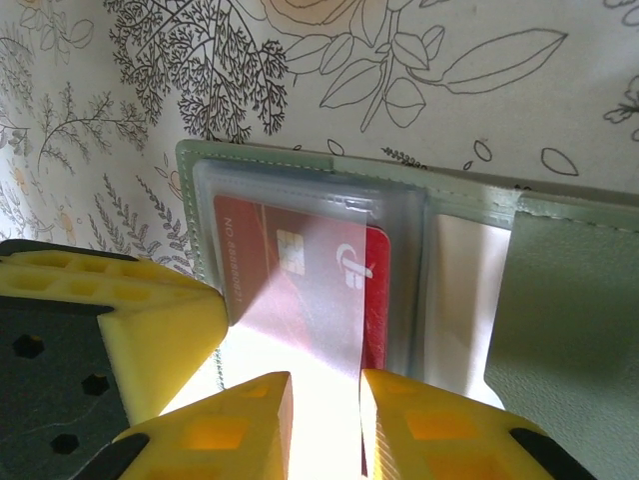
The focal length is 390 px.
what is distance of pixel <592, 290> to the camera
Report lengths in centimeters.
6.8
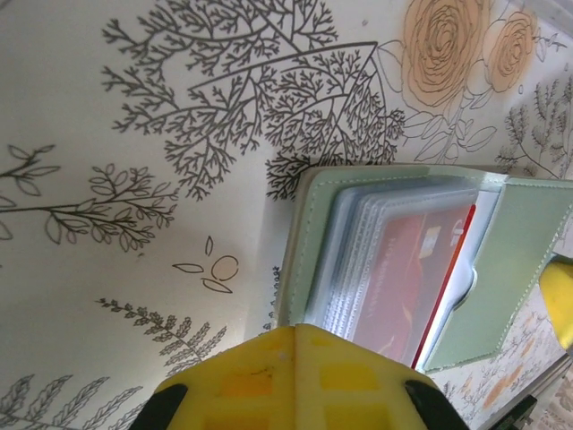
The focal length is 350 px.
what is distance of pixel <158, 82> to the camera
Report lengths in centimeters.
6.2
